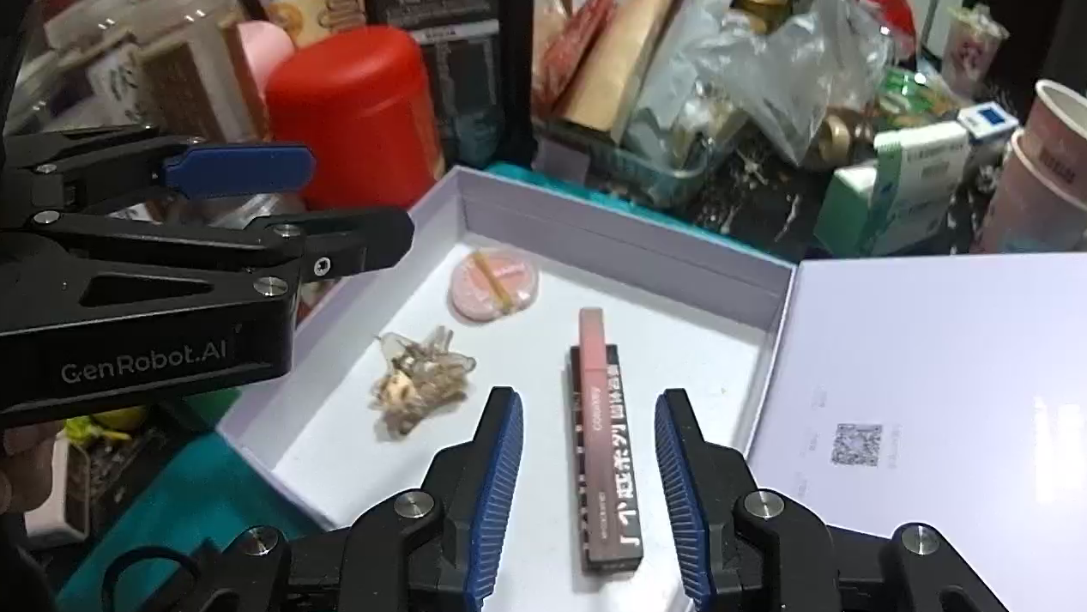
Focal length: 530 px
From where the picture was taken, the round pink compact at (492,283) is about 32.1 cm away.
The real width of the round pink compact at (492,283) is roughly 5.5 cm.
